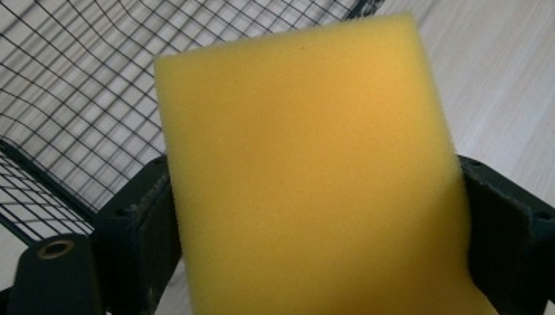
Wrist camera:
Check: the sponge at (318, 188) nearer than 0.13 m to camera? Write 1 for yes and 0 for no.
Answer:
1
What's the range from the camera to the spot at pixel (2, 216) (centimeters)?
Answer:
It's about 14.2 cm away.
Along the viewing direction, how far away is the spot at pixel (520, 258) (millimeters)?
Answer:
It's about 66 mm away.
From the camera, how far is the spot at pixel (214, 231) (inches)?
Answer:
Roughly 3.0 in.
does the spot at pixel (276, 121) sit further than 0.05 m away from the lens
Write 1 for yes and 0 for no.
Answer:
1
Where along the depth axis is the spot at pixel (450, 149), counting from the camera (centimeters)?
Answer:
About 8.2 cm.
